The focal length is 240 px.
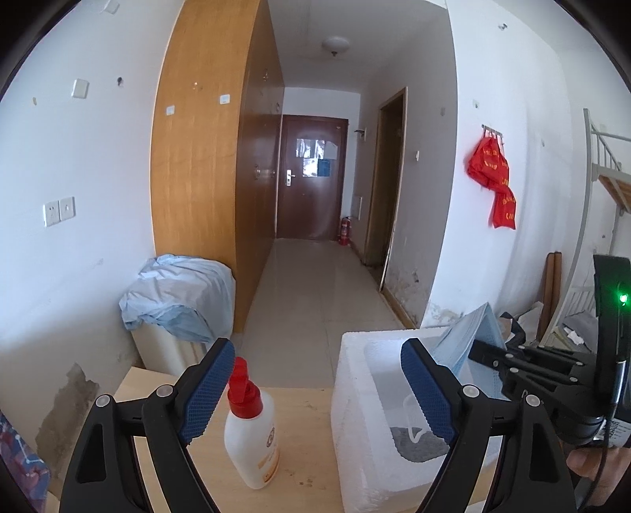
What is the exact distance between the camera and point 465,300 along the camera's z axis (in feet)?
5.053

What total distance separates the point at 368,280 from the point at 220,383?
2588 mm

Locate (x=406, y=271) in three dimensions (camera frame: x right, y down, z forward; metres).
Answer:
(0.718, -0.027, 1.870)

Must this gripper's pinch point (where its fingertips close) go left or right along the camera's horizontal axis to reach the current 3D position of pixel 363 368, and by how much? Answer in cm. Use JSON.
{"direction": "right", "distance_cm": 4.3}

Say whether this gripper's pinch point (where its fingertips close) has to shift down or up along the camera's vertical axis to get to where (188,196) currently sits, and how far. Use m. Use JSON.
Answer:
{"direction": "up", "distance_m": 0.498}

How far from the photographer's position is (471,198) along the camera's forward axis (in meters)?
1.240

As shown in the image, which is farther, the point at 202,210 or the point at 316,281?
the point at 316,281

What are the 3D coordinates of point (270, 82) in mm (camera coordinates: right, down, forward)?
(-447, -1842, 1755)

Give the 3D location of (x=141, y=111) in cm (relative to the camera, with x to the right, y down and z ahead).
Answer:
(-99.5, -92.5, 86.2)

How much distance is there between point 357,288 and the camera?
7.981ft

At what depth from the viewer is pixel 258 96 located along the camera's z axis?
1.446 meters

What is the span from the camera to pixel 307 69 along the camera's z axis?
2.290 metres

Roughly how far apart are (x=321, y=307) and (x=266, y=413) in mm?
1873

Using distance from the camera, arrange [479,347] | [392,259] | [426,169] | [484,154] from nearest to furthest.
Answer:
[479,347], [484,154], [426,169], [392,259]

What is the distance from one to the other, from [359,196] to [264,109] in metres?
1.877

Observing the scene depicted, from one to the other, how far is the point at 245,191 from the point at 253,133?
455 millimetres

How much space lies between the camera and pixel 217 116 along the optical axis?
1069 mm

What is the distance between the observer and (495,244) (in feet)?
4.506

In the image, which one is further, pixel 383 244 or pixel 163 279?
pixel 383 244

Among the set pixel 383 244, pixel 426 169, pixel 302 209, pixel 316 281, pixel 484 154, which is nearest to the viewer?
pixel 484 154

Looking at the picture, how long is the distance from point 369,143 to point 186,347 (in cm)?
298.6

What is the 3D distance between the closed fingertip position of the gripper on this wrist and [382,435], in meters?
0.097

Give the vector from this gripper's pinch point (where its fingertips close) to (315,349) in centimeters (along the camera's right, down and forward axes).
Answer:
(-1.1, 45.9, 142.5)

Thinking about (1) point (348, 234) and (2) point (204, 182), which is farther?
(1) point (348, 234)

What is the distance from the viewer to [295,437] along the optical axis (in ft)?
0.925

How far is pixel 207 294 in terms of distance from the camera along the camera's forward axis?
113.6 cm

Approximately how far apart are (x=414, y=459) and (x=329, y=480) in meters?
0.109
